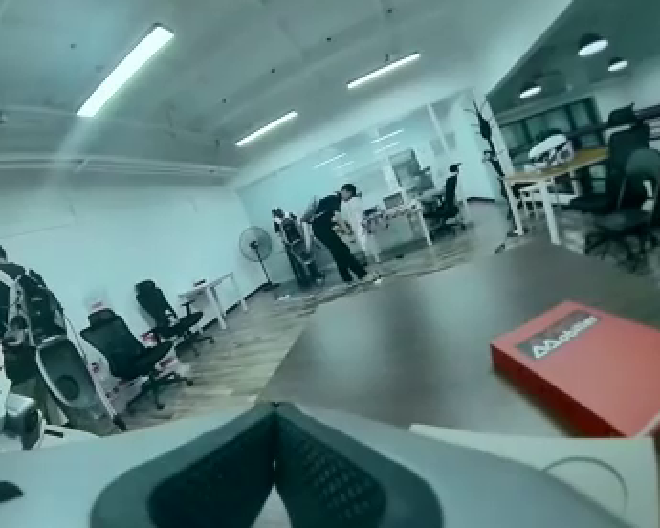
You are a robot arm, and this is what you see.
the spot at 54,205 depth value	2.30 m.
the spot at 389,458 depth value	0.07 m.
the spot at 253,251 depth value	5.38 m.
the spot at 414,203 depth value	4.28 m.
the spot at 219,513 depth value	0.06 m.
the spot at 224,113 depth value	4.43 m.
